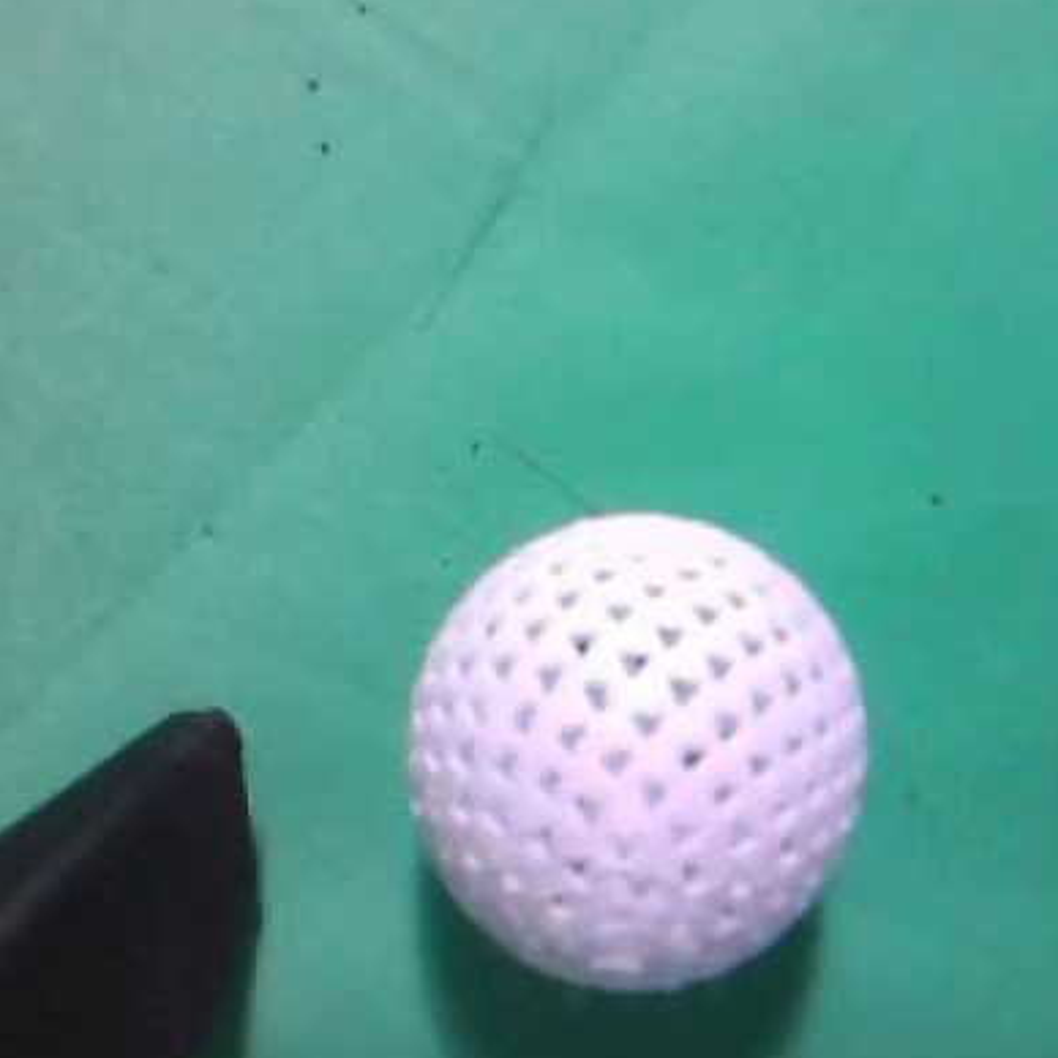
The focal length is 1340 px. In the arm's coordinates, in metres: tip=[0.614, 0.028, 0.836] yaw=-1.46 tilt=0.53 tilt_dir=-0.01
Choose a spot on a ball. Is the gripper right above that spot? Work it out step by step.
Ball: at (642, 745)
Where the gripper would land: (718, 819)
Gap right in the picture ≈ -0.008 m
Gap up in the picture ≈ 0.007 m
Picture right, in the arm's axes = (cos(yaw), sin(yaw)) = (cos(-1.46), sin(-1.46)) = (0.111, -0.994)
Picture up, in the arm's axes = (-sin(yaw), cos(yaw)) = (0.994, 0.111)
Move = gap right · picture right + gap up · picture up = -0.008 · (0.111, -0.994) + 0.007 · (0.994, 0.111) = (0.006, 0.009) m
Goal = tip + move = (0.614, 0.028) + (0.006, 0.009) = (0.620, 0.037) m
Length of the move = √(0.006² + 0.009²) = 0.011 m
Lined up (within 0.02 m)? 0.011 < 0.02, so yes
